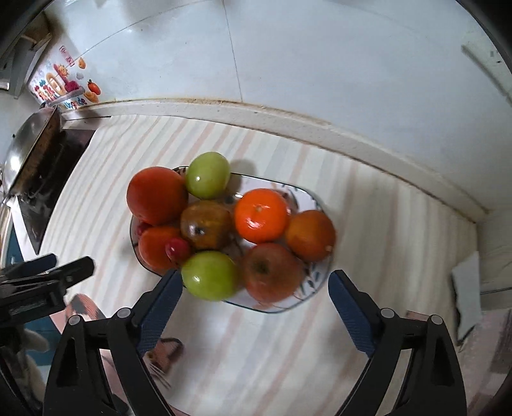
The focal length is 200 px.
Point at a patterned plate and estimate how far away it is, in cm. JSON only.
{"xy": [307, 200], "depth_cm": 24.1}
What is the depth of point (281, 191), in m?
0.251
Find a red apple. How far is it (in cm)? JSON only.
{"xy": [270, 272], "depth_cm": 17.4}
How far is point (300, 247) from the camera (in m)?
0.193
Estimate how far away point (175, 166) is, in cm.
30.9
